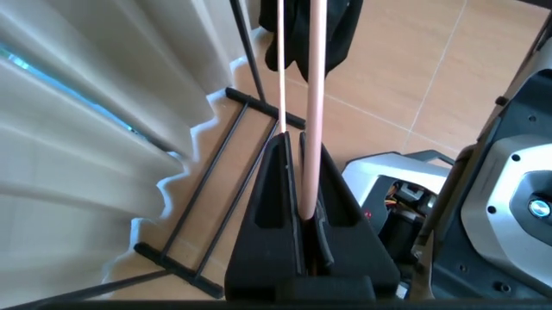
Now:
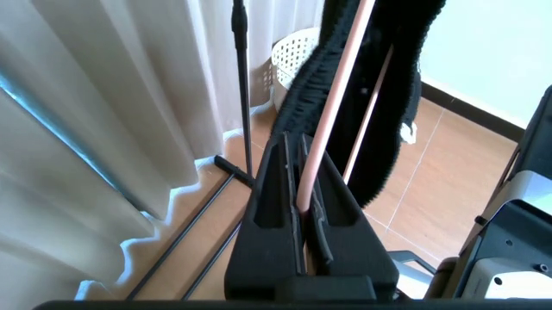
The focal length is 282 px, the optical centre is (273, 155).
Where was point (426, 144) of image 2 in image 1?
[450, 35]
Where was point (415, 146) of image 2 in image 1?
[436, 41]
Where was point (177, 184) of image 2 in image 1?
[195, 123]
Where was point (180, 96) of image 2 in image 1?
[173, 28]
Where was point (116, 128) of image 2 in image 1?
[119, 75]
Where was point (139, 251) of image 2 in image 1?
[174, 187]
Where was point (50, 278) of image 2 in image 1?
[106, 220]
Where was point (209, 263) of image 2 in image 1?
[240, 189]
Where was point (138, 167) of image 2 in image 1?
[152, 111]
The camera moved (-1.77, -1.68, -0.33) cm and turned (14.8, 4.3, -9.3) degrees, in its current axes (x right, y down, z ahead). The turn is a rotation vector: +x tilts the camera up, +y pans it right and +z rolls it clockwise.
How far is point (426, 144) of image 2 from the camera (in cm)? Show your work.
Same point in image 1: (450, 35)
Lens distortion: small
Without the rotation = (450, 35) rotated by (-14.8, -4.3, 9.3) degrees = (422, 142)
Disparity in x = 422 - 426 = -4 px, too small to triangulate
Estimated depth ~ 144.5 cm
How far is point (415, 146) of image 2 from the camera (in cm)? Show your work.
Same point in image 1: (436, 41)
Lens distortion: small
Without the rotation = (436, 41) rotated by (-14.8, -4.3, 9.3) degrees = (410, 145)
Disparity in x = 410 - 415 = -5 px, too small to triangulate
Estimated depth ~ 142.3 cm
